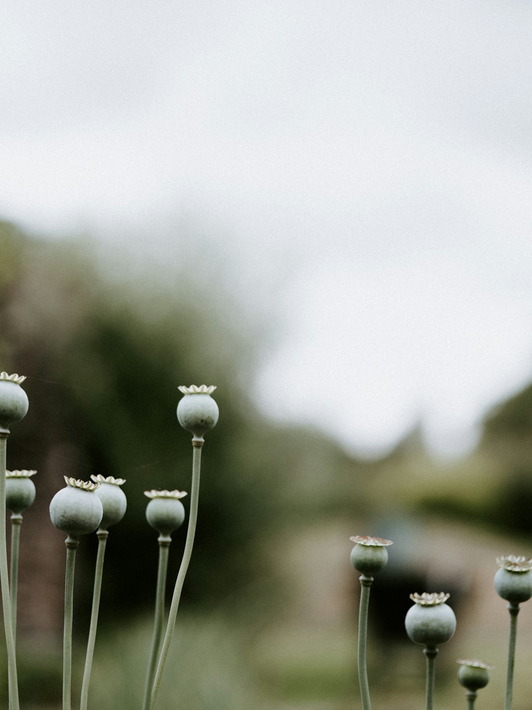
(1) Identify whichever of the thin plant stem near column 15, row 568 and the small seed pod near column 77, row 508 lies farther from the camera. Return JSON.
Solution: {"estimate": "thin plant stem"}
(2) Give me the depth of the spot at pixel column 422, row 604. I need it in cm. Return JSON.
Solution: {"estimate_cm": 66.9}
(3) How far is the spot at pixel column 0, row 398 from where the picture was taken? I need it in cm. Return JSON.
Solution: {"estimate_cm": 66.5}
